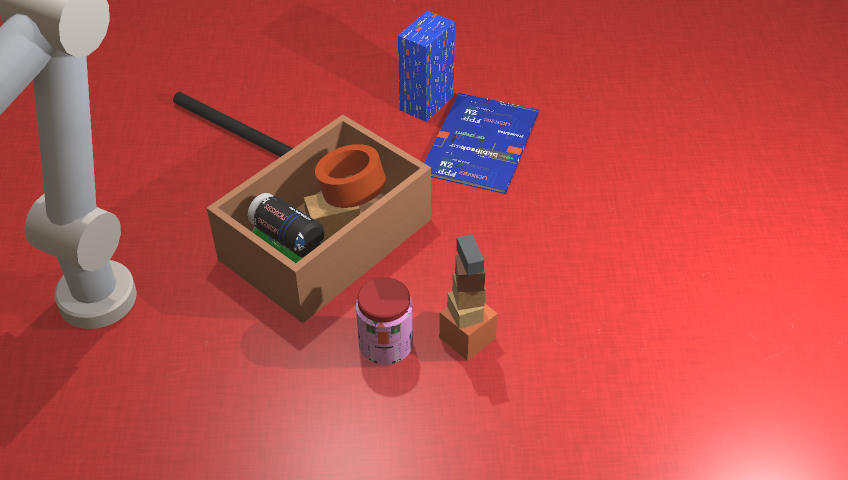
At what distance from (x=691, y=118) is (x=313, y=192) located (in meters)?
0.721

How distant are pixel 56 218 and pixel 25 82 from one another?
0.229 metres

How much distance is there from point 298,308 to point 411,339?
0.598 ft

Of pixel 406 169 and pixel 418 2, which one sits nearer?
pixel 406 169

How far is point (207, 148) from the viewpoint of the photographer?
188.0 centimetres

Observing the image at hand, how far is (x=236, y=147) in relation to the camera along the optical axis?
6.173ft

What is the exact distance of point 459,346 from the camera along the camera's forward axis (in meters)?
1.547

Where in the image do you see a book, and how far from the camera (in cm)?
(481, 142), 187.6 cm

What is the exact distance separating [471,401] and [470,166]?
1.612 feet

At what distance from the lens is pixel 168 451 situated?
1.446m

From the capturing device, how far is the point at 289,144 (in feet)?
6.190

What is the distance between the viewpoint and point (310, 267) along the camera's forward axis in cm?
153.9

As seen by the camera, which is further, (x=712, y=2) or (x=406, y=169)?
(x=712, y=2)

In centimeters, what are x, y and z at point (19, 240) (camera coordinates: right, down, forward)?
(-67.3, 0.1, 172.4)

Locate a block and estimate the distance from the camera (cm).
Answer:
(470,254), 143.5 cm

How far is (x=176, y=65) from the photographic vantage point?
2048mm

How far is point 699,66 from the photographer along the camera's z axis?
6.703 ft

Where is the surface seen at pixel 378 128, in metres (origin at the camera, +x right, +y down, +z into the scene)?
(-0.084, -0.206, 1.917)

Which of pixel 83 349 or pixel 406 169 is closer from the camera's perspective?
pixel 83 349
